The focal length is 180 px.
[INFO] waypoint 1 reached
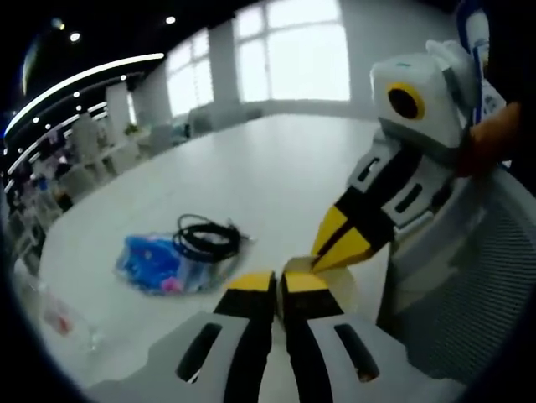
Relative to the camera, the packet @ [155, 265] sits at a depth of 21.9 cm.
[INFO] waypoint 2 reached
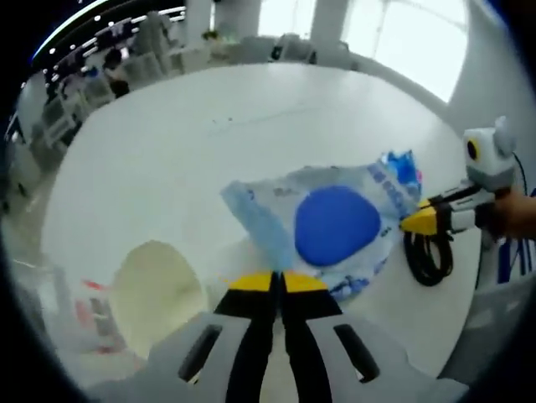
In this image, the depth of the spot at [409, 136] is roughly 43.1 cm.
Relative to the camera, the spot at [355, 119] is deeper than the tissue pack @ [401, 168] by 14.4 cm.
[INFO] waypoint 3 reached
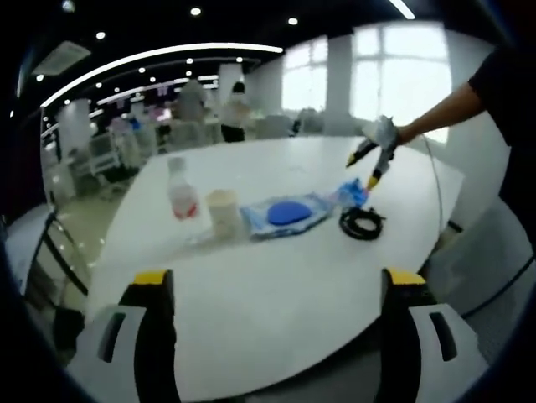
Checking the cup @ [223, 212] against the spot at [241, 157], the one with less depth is the cup @ [223, 212].
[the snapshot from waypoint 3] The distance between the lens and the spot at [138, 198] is 47.4 cm.
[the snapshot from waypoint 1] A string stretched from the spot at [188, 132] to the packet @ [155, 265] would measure 240.0 cm.
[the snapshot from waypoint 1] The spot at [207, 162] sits 67.3 cm from the camera.
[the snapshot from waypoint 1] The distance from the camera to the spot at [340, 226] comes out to 13.0 cm.
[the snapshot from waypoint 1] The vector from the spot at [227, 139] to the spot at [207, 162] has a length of 36.0 cm.
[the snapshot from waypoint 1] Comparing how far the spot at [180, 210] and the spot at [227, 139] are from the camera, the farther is the spot at [227, 139].
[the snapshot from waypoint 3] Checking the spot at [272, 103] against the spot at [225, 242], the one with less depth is the spot at [225, 242].
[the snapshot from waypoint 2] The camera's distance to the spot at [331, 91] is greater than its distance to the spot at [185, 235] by 37.5 cm.
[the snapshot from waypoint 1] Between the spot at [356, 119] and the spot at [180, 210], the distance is 224.1 cm.
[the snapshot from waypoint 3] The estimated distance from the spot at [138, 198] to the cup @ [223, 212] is 40.0 cm.
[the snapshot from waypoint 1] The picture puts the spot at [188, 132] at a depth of 214.9 cm.
